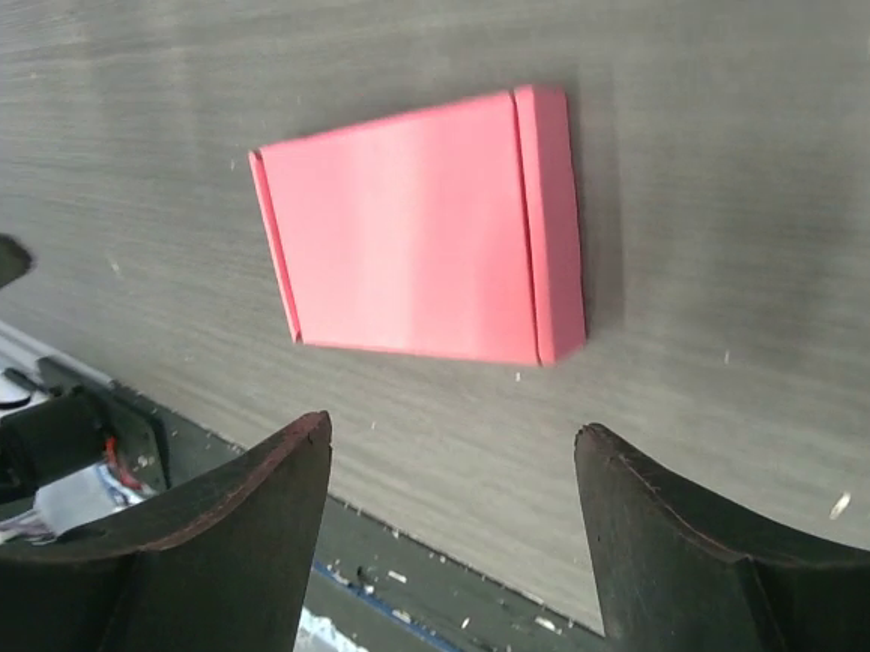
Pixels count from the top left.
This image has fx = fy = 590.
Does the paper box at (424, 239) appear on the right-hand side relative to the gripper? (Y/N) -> N
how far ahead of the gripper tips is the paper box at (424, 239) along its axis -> 2.9 inches
